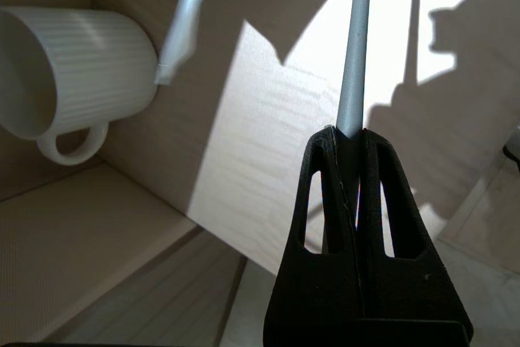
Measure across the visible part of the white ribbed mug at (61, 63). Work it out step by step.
Real size ~ 11.9 cm
Edge pixels: (56, 162), (65, 9)
Size in the image = sqrt((65 - 56)**2 + (162 - 9)**2) = 153 px
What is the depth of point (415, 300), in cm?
7.5
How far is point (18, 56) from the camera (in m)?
0.272
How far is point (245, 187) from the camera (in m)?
0.324
